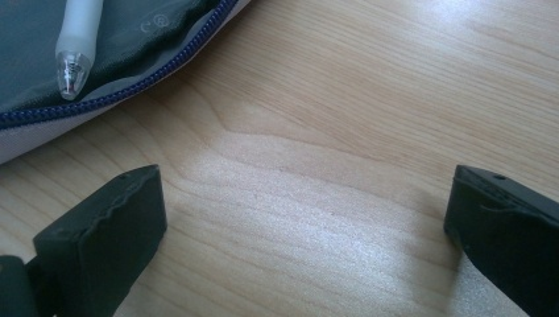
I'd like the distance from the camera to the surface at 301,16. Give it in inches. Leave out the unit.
5.6
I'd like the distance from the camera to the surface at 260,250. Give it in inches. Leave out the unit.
3.6
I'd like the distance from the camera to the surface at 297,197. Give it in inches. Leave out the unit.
3.9
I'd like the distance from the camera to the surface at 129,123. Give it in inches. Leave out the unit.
4.5
